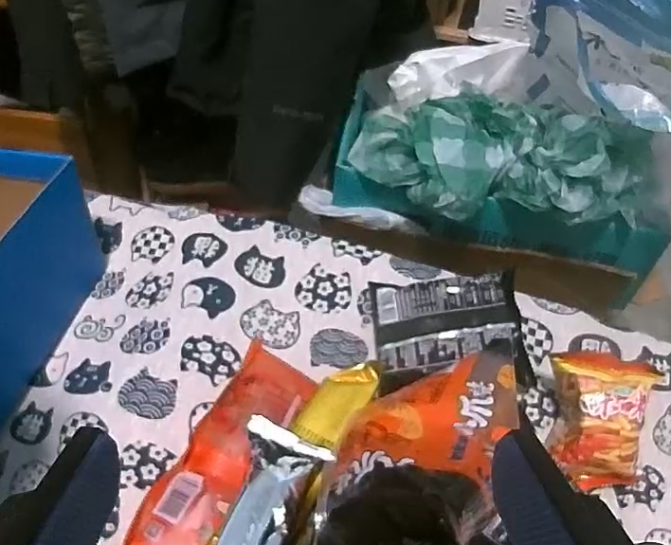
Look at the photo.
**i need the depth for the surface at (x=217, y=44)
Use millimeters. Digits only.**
644

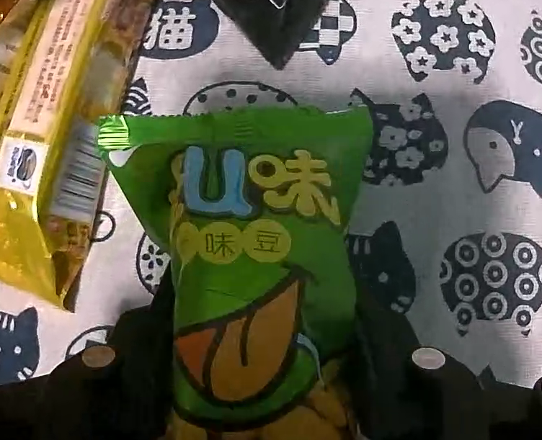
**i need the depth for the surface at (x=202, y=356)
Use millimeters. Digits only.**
84

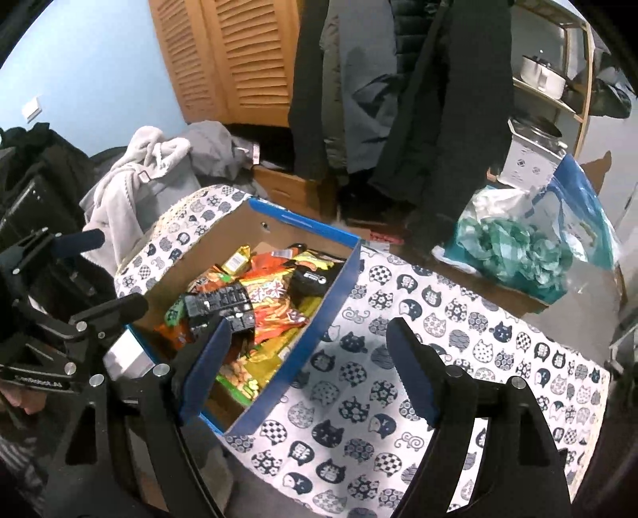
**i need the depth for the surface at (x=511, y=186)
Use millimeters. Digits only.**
510

